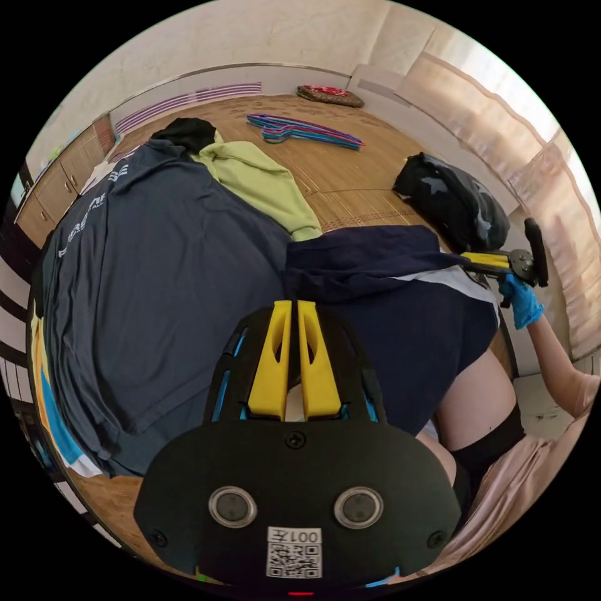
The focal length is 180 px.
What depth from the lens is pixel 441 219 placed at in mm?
316

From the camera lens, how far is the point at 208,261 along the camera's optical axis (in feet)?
0.623

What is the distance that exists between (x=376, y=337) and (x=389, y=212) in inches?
11.79

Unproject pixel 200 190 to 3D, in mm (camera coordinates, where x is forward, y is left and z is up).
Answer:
(220, 169, 185)

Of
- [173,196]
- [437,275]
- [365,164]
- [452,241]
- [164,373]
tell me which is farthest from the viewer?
[365,164]

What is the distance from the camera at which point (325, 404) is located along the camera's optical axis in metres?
0.063

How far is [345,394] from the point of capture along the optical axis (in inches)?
2.59

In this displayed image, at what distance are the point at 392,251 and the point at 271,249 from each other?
17.6 cm

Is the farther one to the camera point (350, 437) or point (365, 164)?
point (365, 164)

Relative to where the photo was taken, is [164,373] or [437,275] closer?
[164,373]

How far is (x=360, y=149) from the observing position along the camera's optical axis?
0.474m

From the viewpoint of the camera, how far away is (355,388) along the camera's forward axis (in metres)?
0.068

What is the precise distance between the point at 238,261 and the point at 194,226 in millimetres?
86

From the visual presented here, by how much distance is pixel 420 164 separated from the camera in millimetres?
293

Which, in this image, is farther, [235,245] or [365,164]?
[365,164]

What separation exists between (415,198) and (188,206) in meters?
0.481

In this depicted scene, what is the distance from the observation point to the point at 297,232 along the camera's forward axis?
0.233m

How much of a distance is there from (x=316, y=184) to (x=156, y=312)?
36.3cm

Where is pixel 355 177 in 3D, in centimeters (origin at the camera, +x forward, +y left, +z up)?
(36.9, -13.0, 32.2)

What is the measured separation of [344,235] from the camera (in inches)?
8.56

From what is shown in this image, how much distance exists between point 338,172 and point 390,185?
0.520 feet

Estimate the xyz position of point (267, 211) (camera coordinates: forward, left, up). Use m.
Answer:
(0.244, 0.056, 0.140)

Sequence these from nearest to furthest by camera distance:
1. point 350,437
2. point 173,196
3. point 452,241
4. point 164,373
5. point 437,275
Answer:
point 350,437, point 164,373, point 173,196, point 437,275, point 452,241
